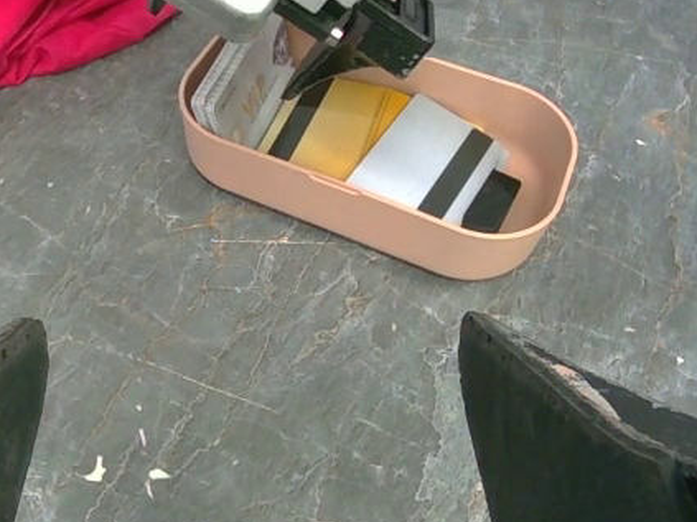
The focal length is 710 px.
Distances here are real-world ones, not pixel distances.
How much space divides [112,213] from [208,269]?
0.197 ft

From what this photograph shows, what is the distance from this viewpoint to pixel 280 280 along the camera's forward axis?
1.113ft

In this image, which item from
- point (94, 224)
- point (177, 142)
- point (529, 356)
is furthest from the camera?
point (177, 142)

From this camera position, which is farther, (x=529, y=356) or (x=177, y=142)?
(x=177, y=142)

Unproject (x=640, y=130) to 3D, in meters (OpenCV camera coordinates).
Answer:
(0.161, -0.073, 0.420)

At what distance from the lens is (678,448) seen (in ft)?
0.278

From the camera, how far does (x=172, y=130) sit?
38.4 centimetres

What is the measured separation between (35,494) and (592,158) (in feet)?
1.063

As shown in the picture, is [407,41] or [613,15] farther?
[613,15]

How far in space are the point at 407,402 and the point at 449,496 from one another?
0.136 ft

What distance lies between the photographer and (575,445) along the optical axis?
0.099 metres

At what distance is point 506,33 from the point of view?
1.498ft

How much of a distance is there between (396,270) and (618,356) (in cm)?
10.6

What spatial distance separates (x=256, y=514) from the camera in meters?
0.280

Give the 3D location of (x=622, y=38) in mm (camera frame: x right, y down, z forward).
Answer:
(169, -140, 465)

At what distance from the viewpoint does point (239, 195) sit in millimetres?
353

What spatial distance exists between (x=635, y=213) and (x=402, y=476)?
7.52 inches

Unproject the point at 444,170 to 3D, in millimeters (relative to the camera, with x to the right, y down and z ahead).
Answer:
(46, -46, 366)

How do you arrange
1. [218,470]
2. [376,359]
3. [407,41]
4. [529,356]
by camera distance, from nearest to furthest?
[529,356], [407,41], [218,470], [376,359]

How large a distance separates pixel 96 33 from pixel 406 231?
22.3 cm

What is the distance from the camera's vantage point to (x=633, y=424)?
9.4 cm

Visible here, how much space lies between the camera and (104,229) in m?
0.343

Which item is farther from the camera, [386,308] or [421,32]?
[386,308]
